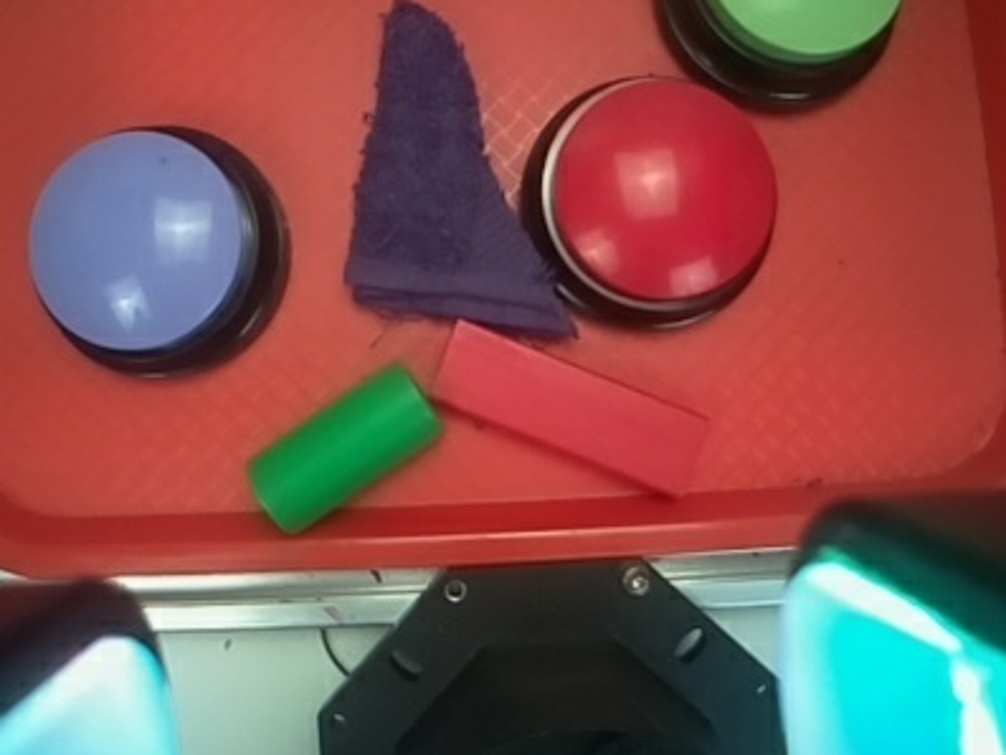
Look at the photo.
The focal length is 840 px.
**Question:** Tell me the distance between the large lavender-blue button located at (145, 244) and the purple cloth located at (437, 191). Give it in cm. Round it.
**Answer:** ~10cm.

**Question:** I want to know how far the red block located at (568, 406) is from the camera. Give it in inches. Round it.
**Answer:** ~11in.

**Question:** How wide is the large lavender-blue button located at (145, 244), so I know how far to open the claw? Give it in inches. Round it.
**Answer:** ~3in.

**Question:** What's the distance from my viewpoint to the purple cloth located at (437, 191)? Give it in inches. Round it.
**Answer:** ~11in.

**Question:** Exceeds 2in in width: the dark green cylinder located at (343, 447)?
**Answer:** Nope.

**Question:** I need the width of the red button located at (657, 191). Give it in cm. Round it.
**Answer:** ~8cm.

